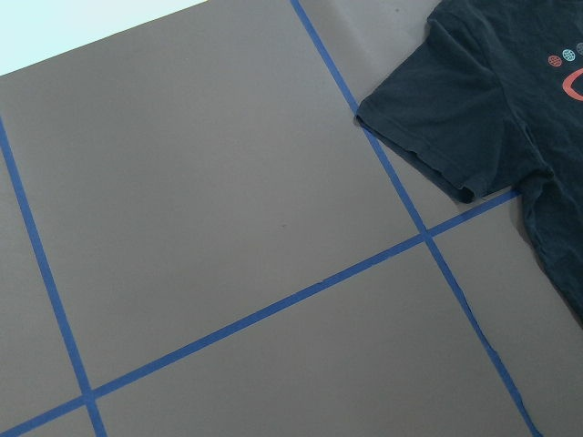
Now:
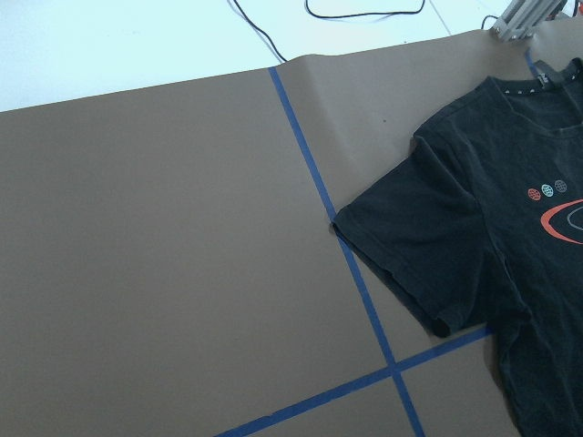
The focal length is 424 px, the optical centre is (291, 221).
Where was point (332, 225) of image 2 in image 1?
[356, 117]
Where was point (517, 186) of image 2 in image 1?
[537, 55]
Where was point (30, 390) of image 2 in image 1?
[122, 282]
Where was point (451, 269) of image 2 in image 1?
[473, 142]
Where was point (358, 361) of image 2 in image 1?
[392, 232]
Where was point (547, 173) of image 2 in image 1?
[568, 38]
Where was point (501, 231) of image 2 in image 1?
[521, 100]
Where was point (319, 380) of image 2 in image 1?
[359, 251]
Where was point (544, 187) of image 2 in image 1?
[565, 52]
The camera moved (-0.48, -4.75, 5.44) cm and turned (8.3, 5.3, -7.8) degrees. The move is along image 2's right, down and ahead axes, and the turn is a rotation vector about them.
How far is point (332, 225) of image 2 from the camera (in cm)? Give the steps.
Same point in image 1: (356, 117)
Lens distortion: small
With the camera's turn undone = (356, 117) rotated by (-8.3, -5.3, 7.8) degrees = (324, 188)
Disparity in y = 188 - 225 = -37 px
Pixels from centre = 188 - 221 = -33 px
Depth = (focal length * move down - pixels from centre * move ahead) / disparity = (424 * (-4.75) - (-33) * 5.44) / (-37) = (-2014 - (-179.52)) / (-37) = -1834.48 / (-37) = 49.6 cm
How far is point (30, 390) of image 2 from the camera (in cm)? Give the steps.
Same point in image 1: (122, 282)
Lens distortion: small
With the camera's turn undone = (122, 282) rotated by (-8.3, -5.3, 7.8) degrees = (57, 322)
Disparity in y = 322 - 390 = -68 px
Pixels from centre = 322 - 221 = 101 px
Depth = (focal length * move down - pixels from centre * move ahead) / disparity = (424 * (-4.75) - 101 * 5.44) / (-68) = (-2014 - 549.44) / (-68) = -2563.44 / (-68) = 37.7 cm
